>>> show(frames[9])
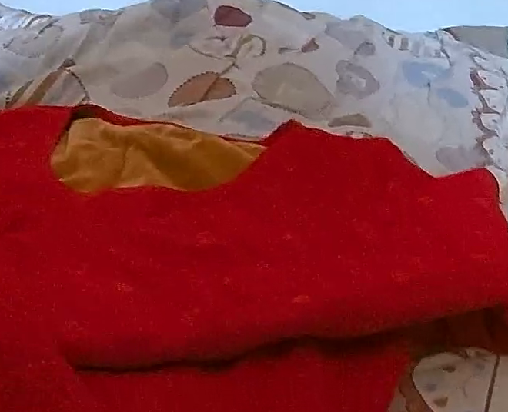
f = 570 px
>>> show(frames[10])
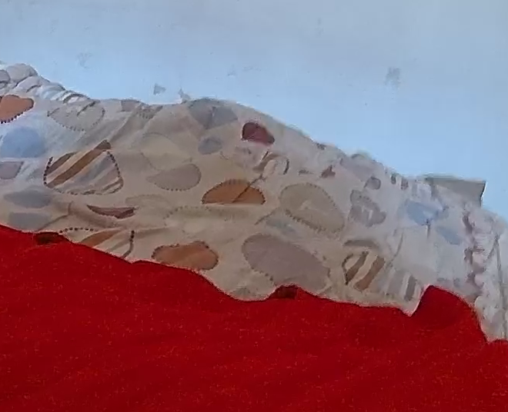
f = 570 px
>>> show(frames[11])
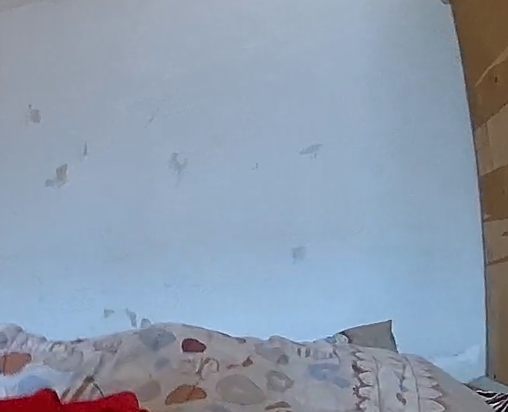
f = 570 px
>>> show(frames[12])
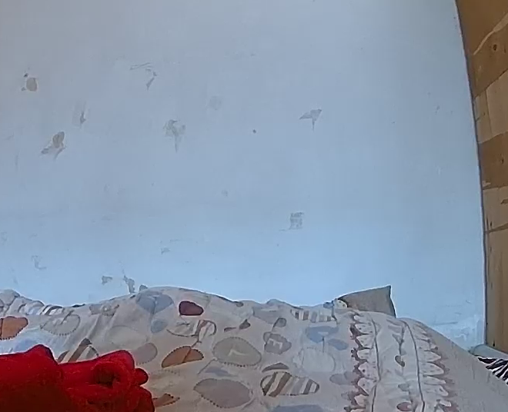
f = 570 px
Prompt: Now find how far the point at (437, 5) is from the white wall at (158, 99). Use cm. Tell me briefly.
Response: Roughly 102.4 cm in a straight line.

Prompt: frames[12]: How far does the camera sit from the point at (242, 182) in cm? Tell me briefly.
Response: 179.6 cm, roughly.

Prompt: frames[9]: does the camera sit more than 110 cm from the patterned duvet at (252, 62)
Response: No

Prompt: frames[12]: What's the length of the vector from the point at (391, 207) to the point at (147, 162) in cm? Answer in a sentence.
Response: It's about 78.7 cm.

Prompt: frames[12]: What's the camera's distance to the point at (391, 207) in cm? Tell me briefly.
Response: 176.8 cm from the camera.

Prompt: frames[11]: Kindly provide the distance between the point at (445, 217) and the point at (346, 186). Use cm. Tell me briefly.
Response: ~33.9 cm

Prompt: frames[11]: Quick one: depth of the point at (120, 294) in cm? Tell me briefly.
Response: Maybe 177.0 cm.

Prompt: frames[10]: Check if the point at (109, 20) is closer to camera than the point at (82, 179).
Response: No

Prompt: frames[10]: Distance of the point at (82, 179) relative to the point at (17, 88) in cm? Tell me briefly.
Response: Around 20.8 cm.

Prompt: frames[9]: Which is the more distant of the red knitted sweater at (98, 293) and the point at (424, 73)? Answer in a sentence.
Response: I'd go with the point at (424, 73).

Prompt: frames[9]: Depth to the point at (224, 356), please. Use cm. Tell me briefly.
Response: About 18.8 cm.

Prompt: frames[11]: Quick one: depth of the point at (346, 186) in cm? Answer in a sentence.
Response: The depth is 180.7 cm.

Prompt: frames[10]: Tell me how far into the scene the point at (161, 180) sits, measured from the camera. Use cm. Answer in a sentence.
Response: I'd say 58.2 cm.

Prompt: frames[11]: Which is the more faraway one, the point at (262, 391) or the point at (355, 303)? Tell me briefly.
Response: The point at (355, 303), I'd say.

